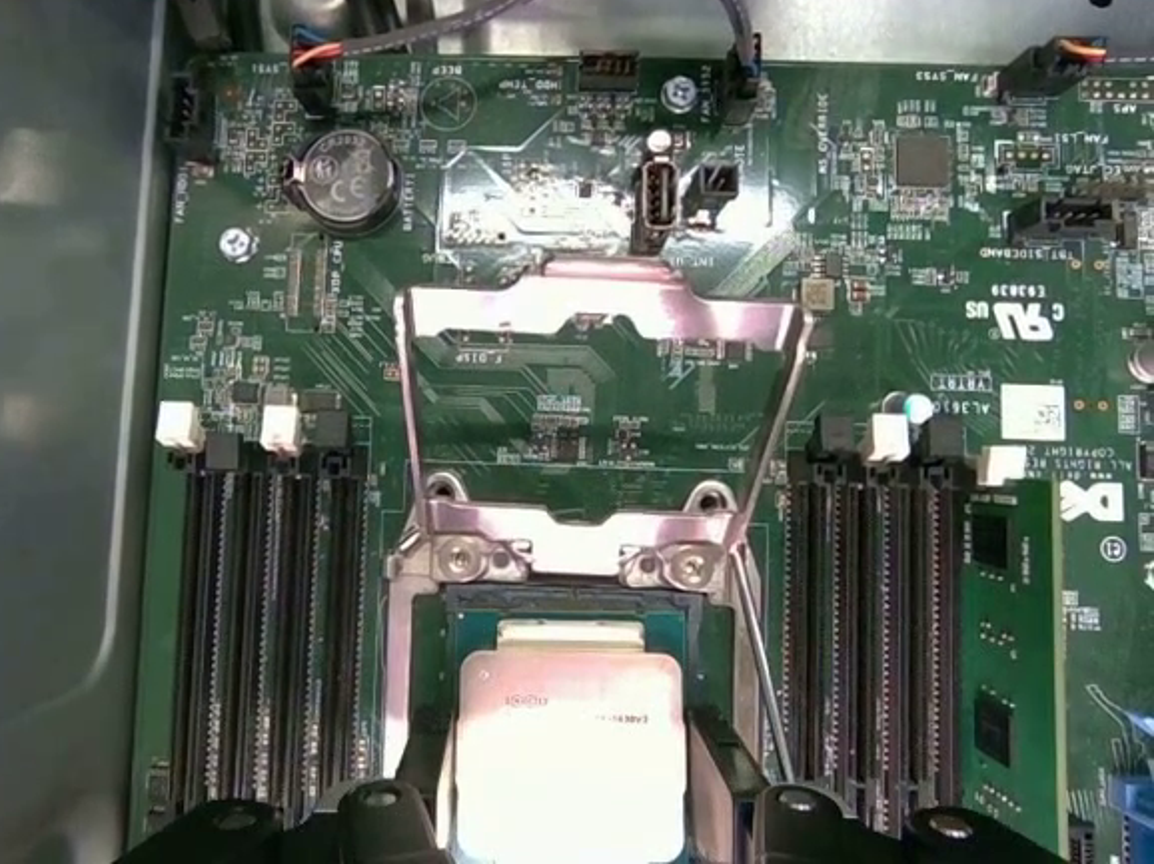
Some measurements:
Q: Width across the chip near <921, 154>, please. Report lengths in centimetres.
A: Somewhere near 1.1 cm.
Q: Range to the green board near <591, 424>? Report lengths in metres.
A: Approximately 0.166 m.
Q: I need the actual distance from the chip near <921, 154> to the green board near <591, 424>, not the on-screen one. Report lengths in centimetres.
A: Estimated: 9.1 cm.
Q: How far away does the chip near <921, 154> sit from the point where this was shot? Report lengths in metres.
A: It's 0.168 m away.
